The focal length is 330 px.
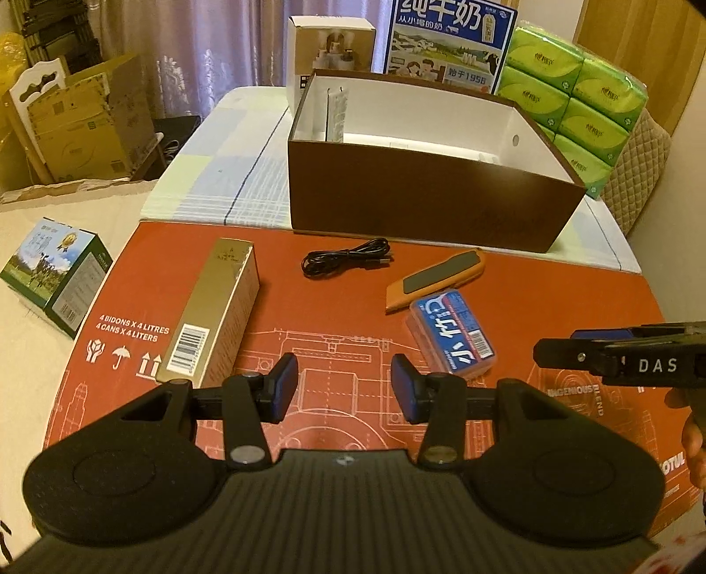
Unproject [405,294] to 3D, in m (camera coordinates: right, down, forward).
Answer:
(0.058, 0.013, 0.316)

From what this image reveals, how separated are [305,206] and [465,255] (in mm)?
185

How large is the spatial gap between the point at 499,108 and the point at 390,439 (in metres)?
0.52

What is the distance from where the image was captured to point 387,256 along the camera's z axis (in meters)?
0.36

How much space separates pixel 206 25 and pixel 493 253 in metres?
1.54

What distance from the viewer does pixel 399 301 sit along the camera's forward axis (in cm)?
31.2

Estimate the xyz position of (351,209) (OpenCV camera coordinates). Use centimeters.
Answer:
(0.7, -7.6, 34.6)

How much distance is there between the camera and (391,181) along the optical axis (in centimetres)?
31.3

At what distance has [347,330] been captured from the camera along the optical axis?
304 millimetres

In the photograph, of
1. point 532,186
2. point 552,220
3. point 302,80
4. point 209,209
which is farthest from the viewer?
point 302,80

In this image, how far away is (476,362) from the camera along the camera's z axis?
25.7 centimetres

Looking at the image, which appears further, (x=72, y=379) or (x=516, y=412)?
(x=72, y=379)

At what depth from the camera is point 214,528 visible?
0.04 meters

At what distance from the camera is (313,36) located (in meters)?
0.41

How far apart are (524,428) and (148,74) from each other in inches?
74.44

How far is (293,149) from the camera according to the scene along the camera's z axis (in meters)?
0.28

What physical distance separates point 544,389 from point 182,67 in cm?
179.3

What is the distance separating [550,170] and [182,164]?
53.6cm

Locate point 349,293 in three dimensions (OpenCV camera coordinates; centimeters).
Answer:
(0.4, 1.2, 33.0)

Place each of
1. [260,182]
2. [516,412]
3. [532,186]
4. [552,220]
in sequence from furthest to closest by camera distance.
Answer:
[260,182] → [552,220] → [532,186] → [516,412]

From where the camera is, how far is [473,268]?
343 mm

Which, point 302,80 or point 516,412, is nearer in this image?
point 516,412

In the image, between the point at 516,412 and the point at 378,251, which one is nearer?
the point at 516,412
